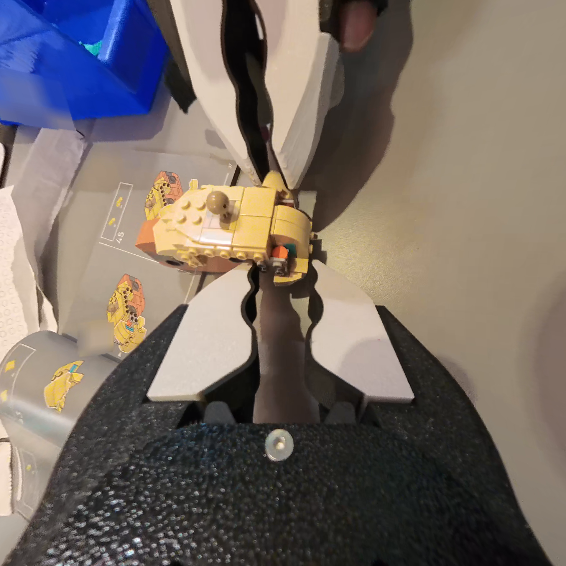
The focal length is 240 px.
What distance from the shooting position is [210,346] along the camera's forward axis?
7.5 centimetres

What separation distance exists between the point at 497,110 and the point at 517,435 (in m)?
0.17

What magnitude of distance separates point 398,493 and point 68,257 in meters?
0.31

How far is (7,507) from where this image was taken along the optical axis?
21.0 centimetres

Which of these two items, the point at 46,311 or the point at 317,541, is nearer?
the point at 317,541

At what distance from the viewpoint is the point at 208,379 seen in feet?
0.22

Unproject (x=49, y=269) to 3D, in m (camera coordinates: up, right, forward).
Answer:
(0.014, -0.240, 0.244)

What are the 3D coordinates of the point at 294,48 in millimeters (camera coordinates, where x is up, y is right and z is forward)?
(86, 4, 87)

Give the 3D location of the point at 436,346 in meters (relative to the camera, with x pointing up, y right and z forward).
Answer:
(-0.034, 0.081, 0.126)

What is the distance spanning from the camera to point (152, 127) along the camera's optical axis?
0.741ft

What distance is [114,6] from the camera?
180 millimetres

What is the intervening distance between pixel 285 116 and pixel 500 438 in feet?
0.58

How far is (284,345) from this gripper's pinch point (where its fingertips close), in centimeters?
5.2

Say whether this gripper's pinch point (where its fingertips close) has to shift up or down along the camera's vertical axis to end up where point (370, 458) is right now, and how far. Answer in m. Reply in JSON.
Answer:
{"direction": "down", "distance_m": 0.046}

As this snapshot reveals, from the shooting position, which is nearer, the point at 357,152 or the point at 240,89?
the point at 240,89

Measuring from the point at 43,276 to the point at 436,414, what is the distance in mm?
343

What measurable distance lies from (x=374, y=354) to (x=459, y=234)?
10.2 centimetres

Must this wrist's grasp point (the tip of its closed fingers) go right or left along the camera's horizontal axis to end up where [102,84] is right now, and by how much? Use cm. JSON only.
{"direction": "left", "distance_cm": 14.9}

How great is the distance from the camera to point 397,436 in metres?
0.05

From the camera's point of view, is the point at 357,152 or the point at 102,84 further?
the point at 102,84

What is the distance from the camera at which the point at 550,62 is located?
128mm

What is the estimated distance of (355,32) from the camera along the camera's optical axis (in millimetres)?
94

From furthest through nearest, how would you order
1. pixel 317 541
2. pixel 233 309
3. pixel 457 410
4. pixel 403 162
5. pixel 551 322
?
pixel 403 162
pixel 551 322
pixel 233 309
pixel 457 410
pixel 317 541

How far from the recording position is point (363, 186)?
0.498 feet

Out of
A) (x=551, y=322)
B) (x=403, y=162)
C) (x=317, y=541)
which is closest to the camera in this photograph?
(x=317, y=541)

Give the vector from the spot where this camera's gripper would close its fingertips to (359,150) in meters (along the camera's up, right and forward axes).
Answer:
(0.076, 0.051, 0.013)

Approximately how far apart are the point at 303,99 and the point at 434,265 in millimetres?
106
